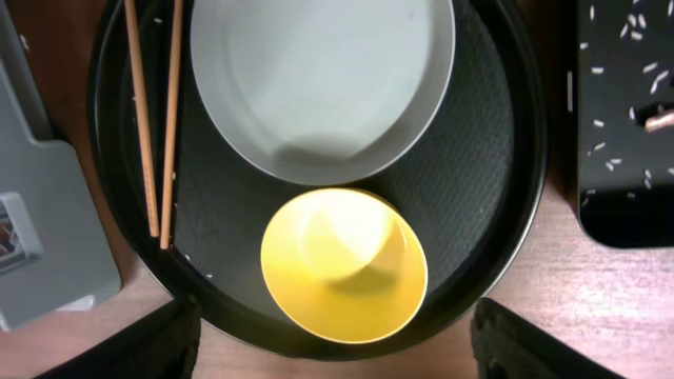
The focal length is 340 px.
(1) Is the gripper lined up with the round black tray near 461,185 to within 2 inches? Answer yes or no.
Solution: no
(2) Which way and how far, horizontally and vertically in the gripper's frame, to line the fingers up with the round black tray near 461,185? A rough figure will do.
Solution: Shift 9 centimetres right and 3 centimetres down.
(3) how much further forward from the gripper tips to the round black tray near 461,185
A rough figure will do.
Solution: Roughly 16 centimetres ahead of the tips.
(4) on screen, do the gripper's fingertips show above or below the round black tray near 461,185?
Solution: The gripper's fingertips appear below the round black tray near 461,185 in the photo.
